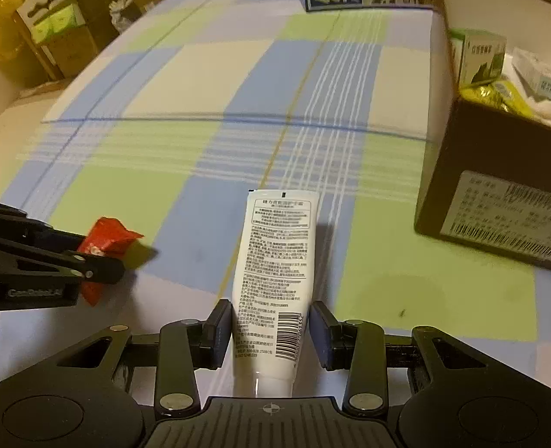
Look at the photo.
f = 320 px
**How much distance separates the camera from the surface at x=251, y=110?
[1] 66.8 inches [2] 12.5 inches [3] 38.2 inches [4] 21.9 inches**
2

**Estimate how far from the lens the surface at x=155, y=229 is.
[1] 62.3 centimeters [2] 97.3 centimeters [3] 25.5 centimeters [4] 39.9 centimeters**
3

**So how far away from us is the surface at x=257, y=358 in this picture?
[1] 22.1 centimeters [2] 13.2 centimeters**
2

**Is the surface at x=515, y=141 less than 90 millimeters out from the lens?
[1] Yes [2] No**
2

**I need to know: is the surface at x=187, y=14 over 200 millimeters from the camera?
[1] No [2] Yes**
2

